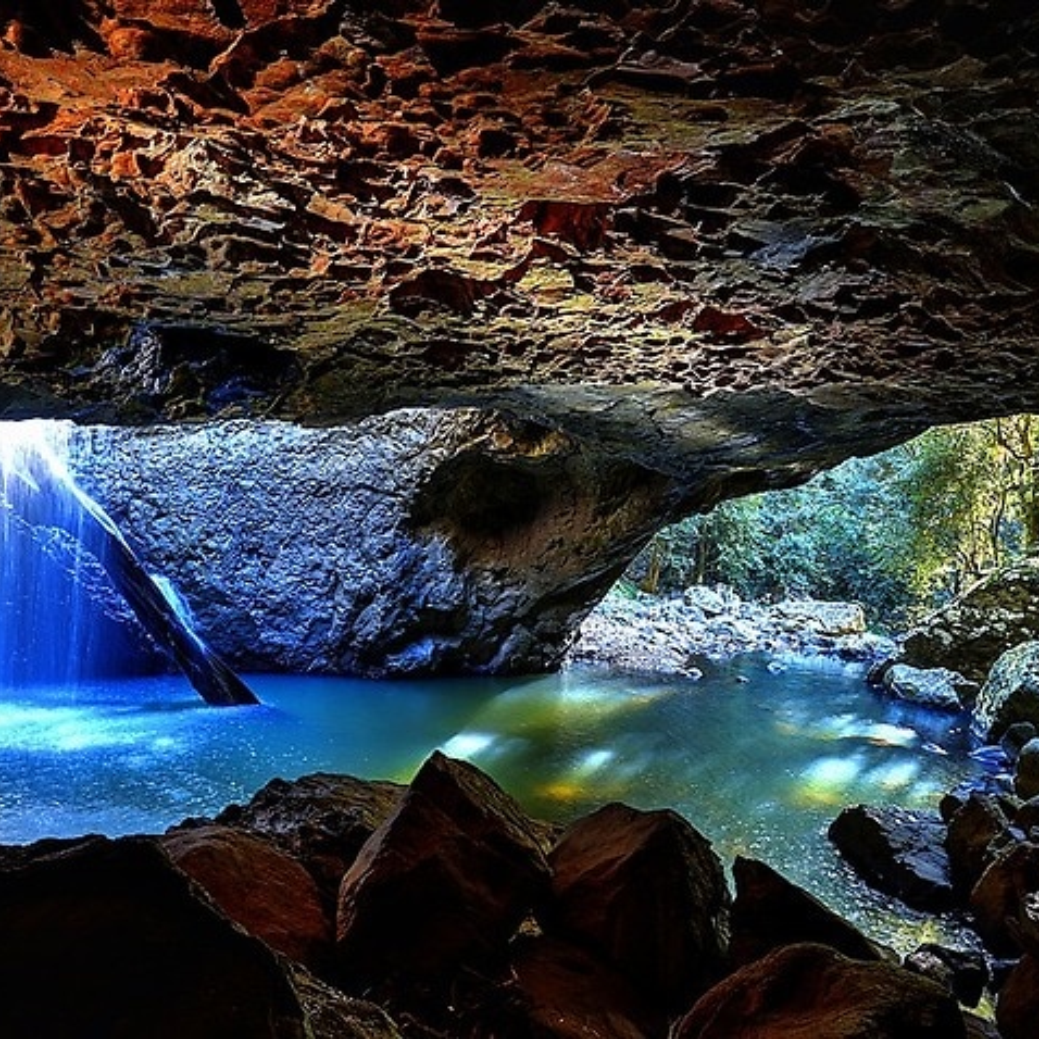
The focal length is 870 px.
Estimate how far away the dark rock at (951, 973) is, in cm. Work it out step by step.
Endpoints: (915, 946), (985, 995)
Physical size: about 33.6 cm
Apparent size = sqrt((985 - 915)^2 + (995 - 946)^2) = 85 px
Depth = focal length * physical size / apparent size = 870 * 33.6 / 85 = 343.9 cm
